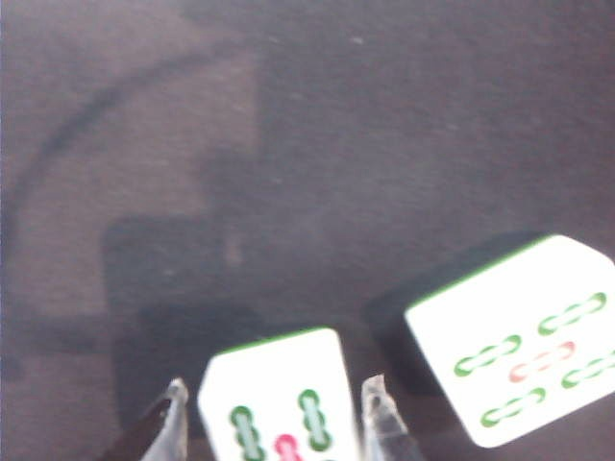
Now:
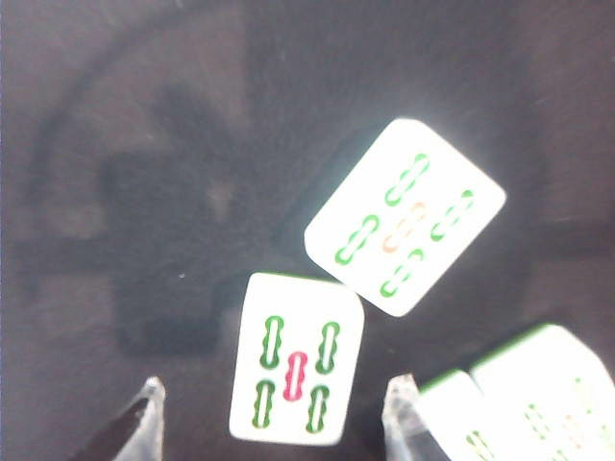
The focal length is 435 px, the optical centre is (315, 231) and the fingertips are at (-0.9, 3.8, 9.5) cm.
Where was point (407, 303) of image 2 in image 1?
[500, 438]
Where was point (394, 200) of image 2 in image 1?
[547, 329]
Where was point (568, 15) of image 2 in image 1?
out of view
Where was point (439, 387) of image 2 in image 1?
out of view
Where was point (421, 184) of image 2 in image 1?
[583, 324]
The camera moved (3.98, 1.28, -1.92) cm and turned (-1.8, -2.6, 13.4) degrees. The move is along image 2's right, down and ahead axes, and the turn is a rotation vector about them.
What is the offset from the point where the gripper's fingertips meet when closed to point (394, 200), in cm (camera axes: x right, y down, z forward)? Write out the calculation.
In image 1: (547, 329)
Lens distortion: small
Corrected for the turn = (547, 329) rotated by (1.8, 2.6, -13.4) degrees = (587, 257)
Parallax in x = 587 - 394 = 193 px
Pixels from centre = 587 - 315 = 272 px
Depth = (focal length * move right - pixels from centre * move ahead) / parallax = (435 * 3.98 - 272 * (-1.92)) / 193 = (1731.3 - (-522.24)) / 193 = 2253.54 / 193 = 11.7 cm
Right of the camera = (x - centre x) * depth / focal length = (394 - 315) * 11.7 / 435 = 2.1 cm
Down from the camera = (y - centre y) * depth / focal length = (200 - 231) * 11.7 / 435 = -0.8 cm
Offset = (right, down, depth) - fingertips = (2.1, -0.8, 11.7) - (-0.9, 3.8, 9.5) = (3.0, -4.6, 2.2) cm
Between the fingers? no
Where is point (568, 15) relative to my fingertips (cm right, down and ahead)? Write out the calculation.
In image 1: out of view, so can't triangulate
Depth: about 12.8 cm
Right of the camera = (x - centre x) * depth / focal length = (568 - 315) * 12.8 / 435 = 7.4 cm
Down from the camera = (y - centre y) * depth / focal length = (15 - 231) * 12.8 / 435 = -6.4 cm
Offset = (right, down, depth) - fingertips = (7.4, -6.4, 12.8) - (-0.9, 3.8, 9.5) = (8.3, -10.2, 3.3) cm
Between the fingers? no
